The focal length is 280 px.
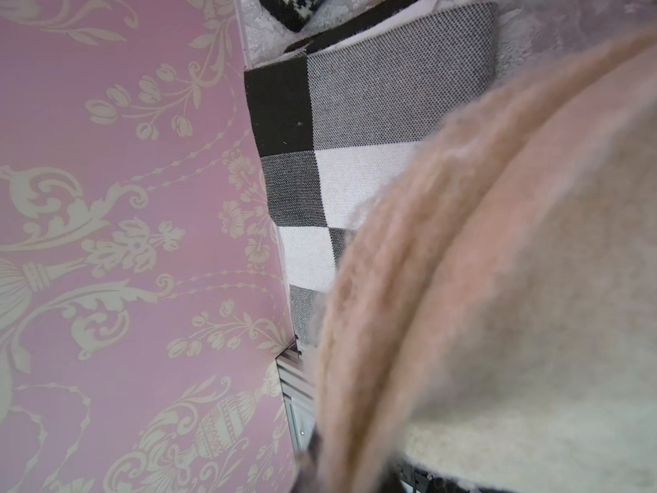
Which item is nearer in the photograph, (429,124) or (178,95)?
(429,124)

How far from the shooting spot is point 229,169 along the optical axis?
1.302 ft

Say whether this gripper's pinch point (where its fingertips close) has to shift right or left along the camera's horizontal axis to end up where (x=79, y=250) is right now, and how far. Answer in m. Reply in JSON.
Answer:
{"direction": "left", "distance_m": 0.249}

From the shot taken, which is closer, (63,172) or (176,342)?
(63,172)

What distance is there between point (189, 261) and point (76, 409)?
0.17 metres

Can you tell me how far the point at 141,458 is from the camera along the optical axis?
35.2 cm

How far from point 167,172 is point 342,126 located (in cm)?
22.1

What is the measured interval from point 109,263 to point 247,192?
18.4cm

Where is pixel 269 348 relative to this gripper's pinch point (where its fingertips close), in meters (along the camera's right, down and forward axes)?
(-0.107, 0.115, 0.391)

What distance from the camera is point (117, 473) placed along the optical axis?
33.6 centimetres

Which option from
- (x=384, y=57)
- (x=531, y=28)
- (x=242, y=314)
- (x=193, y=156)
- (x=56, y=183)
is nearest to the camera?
(x=531, y=28)

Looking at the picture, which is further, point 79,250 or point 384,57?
point 79,250

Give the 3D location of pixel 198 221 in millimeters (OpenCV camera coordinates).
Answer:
(-167, -31, 372)

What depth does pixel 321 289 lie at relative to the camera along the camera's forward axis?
328 mm

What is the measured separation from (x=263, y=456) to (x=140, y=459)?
0.704ft

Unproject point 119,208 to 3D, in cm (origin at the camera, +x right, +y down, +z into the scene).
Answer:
(-22.0, -3.8, 30.9)

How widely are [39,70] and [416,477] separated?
536 millimetres

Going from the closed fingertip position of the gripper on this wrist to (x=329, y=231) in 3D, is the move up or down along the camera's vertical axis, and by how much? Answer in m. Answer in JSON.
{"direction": "up", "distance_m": 0.065}

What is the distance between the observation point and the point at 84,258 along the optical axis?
11.53 inches

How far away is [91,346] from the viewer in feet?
1.00

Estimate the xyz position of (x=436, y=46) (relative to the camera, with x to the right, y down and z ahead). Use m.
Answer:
(0.080, -0.138, 0.196)

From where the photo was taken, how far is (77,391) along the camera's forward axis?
0.30m

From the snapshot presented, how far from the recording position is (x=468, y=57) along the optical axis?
0.19 m

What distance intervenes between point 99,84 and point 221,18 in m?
0.18

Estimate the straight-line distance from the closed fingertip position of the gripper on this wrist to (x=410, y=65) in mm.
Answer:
220

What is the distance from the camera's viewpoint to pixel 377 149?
9.13 inches

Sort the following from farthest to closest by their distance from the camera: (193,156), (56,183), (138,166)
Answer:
(193,156)
(138,166)
(56,183)
